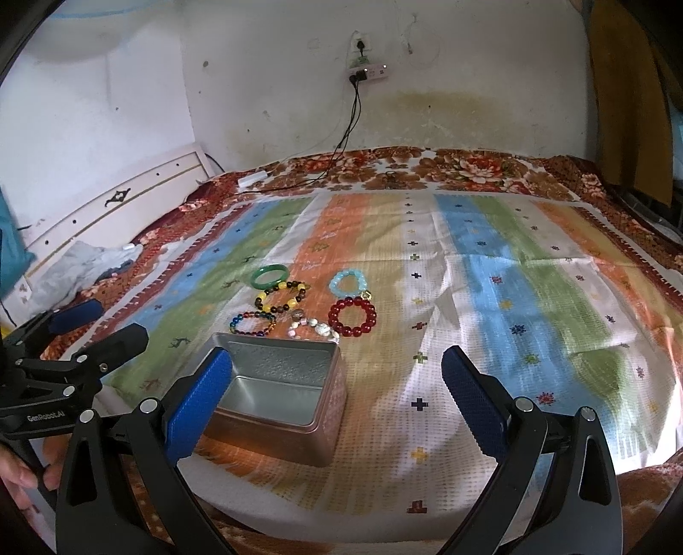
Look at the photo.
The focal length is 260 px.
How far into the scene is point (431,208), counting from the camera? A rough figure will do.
about 0.65 meters

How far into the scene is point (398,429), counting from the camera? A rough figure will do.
about 0.20 meters

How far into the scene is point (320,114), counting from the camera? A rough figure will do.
about 1.02 meters

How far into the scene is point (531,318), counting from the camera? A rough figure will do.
about 0.29 meters

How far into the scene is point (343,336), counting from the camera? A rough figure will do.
about 0.33 meters

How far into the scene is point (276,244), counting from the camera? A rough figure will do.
about 0.58 meters

